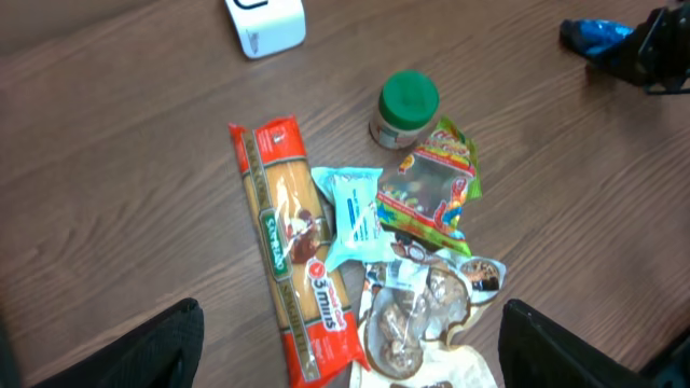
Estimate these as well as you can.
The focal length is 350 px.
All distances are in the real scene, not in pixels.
| est. distance the spot at (289, 273) to the spot at (312, 125) | 197mm. |
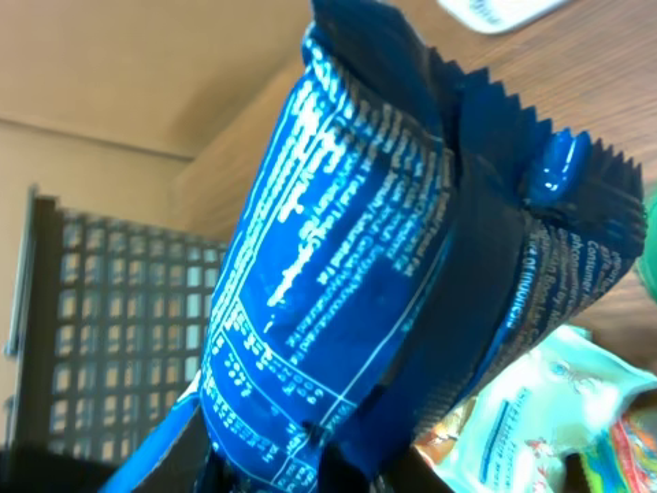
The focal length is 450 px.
| est. distance the spot at (565, 301) to the spot at (398, 30) | 49mm. |
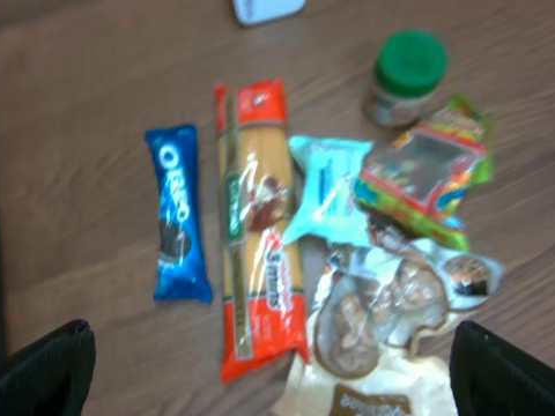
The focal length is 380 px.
| est. distance the spot at (10, 162) to the spot at (522, 265) | 588mm. |
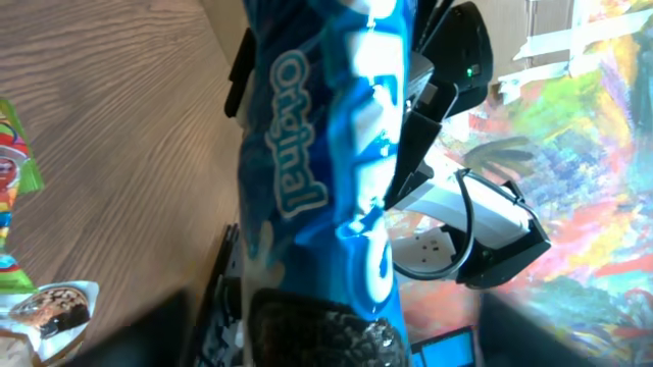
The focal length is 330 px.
| est. distance the spot at (85, 65) to the spot at (43, 230) | 202mm. |
